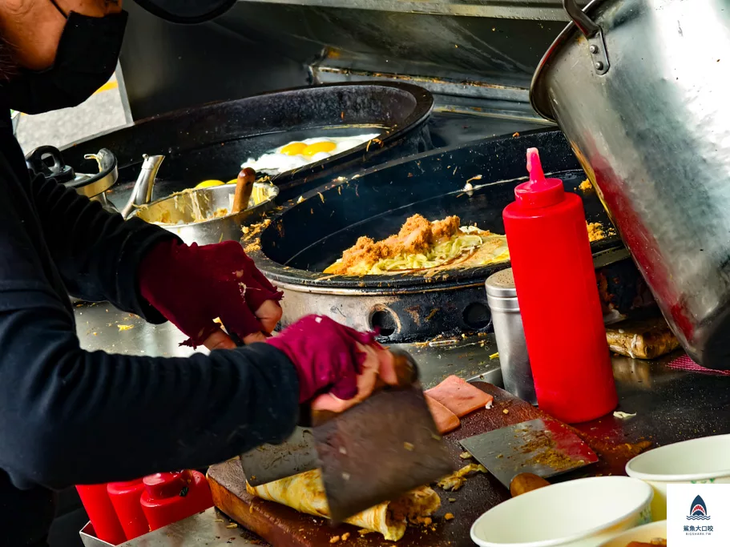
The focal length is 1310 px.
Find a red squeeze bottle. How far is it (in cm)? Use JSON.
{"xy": [562, 311], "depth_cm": 112.2}
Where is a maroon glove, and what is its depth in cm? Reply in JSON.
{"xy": [206, 287], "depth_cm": 113.9}
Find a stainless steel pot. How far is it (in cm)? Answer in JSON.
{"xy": [207, 213], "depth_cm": 186.9}
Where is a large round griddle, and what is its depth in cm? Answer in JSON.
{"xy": [389, 211], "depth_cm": 175.0}
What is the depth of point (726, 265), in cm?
97.8
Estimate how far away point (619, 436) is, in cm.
112.1
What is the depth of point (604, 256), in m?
1.255
